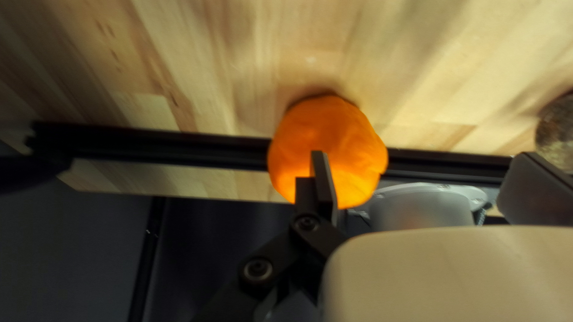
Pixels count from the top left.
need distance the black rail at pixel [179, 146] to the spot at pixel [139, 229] 16.7 inches
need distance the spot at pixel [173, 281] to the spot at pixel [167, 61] 21.6 inches
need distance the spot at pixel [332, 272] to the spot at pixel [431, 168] 9.1 inches
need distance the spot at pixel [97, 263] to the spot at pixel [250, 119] 15.2 inches
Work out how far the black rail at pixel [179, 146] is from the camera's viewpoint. 9.6 inches
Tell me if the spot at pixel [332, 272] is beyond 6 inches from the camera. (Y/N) N
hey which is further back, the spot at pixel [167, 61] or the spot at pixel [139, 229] The spot at pixel [139, 229]
